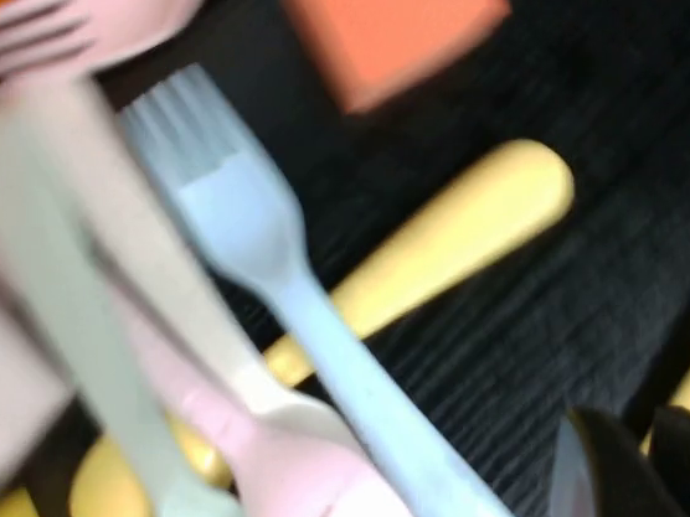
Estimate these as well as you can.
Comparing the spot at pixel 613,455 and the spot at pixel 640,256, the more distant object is the spot at pixel 640,256.
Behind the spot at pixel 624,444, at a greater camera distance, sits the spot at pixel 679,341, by 4.9 in.
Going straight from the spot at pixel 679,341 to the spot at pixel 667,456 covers 4.9 in.
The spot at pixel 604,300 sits 8.6 in from the camera.
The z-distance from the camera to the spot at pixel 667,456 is 4.2 in.
